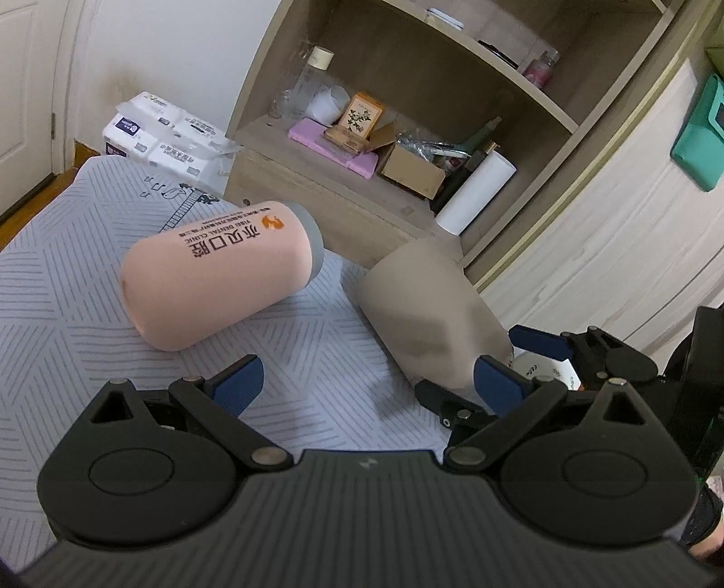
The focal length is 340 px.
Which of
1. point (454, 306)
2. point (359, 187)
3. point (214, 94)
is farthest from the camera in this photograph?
point (214, 94)

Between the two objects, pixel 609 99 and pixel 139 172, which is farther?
pixel 609 99

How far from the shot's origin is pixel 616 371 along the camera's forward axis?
0.164 metres

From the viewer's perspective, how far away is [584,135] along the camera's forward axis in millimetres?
411

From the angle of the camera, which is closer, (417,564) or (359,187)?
(417,564)

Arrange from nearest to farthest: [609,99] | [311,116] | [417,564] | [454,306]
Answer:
[417,564]
[454,306]
[609,99]
[311,116]

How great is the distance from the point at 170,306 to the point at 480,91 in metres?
0.739

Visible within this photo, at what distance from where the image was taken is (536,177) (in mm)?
482

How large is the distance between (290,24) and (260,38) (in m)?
0.370

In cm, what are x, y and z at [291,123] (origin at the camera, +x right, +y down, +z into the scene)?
(-14.5, -30.7, 60.5)

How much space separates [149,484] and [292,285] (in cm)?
15.3

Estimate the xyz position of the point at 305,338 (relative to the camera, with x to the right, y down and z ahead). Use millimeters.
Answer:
(-39, 39, 216)

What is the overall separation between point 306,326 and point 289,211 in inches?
3.10

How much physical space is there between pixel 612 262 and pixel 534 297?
164 mm

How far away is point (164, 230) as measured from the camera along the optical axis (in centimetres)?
20.6

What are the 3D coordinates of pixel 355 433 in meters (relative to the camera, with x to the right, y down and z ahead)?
(-0.006, 0.094, 0.189)

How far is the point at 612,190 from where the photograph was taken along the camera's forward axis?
399mm

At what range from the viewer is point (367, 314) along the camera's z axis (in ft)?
0.795

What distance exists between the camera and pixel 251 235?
16.4 centimetres

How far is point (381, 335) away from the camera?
236mm

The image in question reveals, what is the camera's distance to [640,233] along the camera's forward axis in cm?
42.8

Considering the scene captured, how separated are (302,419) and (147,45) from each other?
1101 millimetres

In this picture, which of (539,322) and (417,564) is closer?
(417,564)
